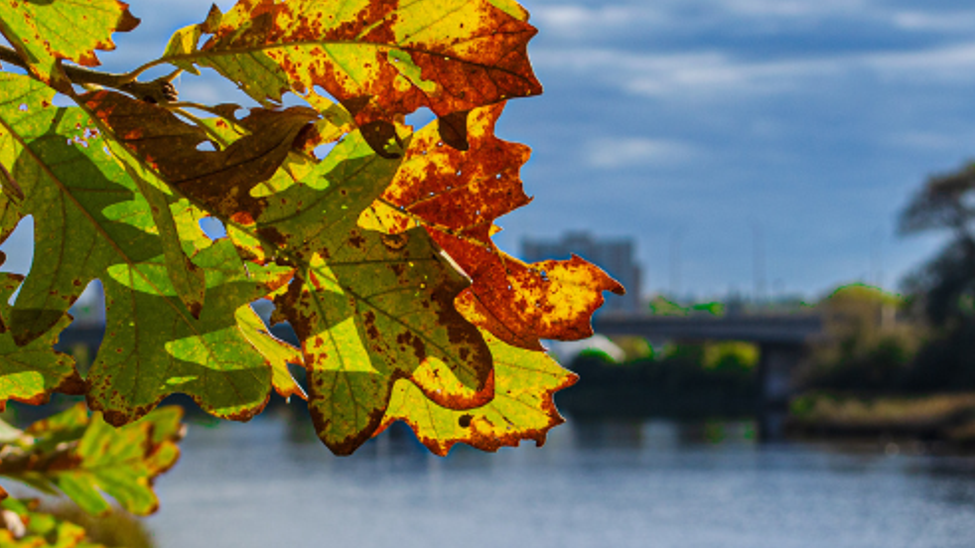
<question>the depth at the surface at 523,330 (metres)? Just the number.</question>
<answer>0.736</answer>
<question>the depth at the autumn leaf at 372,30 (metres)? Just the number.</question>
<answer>0.718</answer>
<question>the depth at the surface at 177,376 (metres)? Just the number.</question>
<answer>0.703</answer>
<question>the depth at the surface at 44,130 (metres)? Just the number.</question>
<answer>0.702</answer>
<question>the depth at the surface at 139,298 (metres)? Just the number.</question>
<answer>0.700</answer>
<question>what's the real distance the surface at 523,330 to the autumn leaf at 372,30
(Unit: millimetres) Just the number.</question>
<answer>119</answer>
